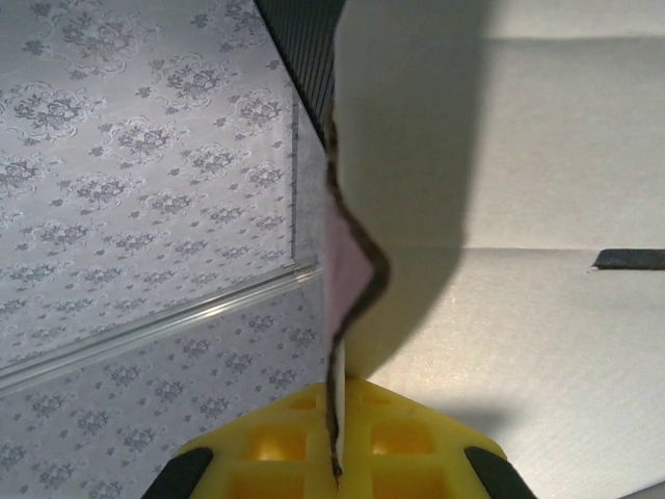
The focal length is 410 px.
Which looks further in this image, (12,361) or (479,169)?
(12,361)

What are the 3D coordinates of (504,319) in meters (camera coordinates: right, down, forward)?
(0.046, 0.019, 0.109)

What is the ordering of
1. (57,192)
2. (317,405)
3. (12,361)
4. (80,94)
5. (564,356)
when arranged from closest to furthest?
1. (317,405)
2. (564,356)
3. (80,94)
4. (57,192)
5. (12,361)

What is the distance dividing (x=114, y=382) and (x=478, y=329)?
0.78 meters

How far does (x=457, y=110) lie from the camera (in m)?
0.09

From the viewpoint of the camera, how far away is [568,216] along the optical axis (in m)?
0.10

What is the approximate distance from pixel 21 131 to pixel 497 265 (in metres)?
0.43

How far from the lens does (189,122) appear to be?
433 millimetres

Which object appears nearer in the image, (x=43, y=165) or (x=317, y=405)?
(x=317, y=405)

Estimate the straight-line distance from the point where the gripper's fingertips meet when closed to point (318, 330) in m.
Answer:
0.72

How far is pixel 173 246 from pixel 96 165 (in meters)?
0.20

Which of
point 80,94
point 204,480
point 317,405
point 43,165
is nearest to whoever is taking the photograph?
point 204,480

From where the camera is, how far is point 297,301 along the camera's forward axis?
82.9 cm

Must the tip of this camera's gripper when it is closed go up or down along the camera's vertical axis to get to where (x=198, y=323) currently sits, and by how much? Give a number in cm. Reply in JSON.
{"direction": "down", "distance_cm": 10.9}

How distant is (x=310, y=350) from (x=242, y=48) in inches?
21.91

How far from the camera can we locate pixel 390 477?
59 millimetres

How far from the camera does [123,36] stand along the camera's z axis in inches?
13.14

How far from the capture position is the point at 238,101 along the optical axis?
1.433ft

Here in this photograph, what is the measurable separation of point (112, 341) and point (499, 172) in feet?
2.65

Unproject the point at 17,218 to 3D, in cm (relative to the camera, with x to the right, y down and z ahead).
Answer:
(-35.0, -3.4, 44.3)

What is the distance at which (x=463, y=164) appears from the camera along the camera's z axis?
0.303ft

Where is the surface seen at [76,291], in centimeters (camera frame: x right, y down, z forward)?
(-38.4, 6.2, 59.9)

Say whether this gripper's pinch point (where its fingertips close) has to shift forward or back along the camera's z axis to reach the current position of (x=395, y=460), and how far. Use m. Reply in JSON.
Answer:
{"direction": "back", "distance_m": 0.033}

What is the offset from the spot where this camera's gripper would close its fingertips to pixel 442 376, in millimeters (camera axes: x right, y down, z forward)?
(30, 1, 22)

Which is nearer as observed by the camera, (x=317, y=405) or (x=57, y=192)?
(x=317, y=405)

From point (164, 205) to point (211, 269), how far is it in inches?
8.32

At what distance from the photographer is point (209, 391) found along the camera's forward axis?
733 mm
